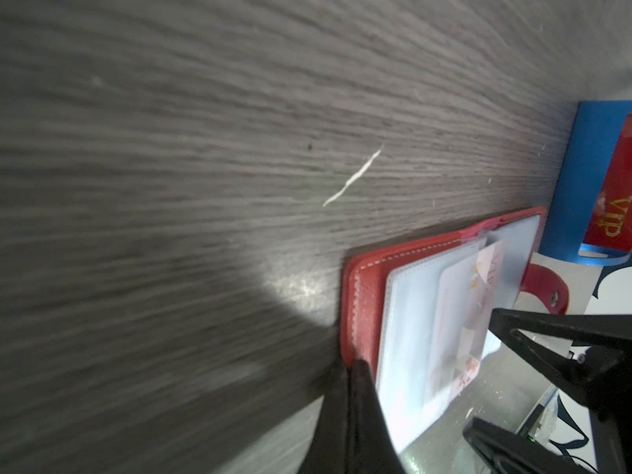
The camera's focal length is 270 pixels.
1. Would the horizontal pixel coordinate of the centre be smaller than that of the red credit card at 628,208?
yes
2. Would rotating the camera to the left push the red credit card at 628,208 further from the centre of view?
yes
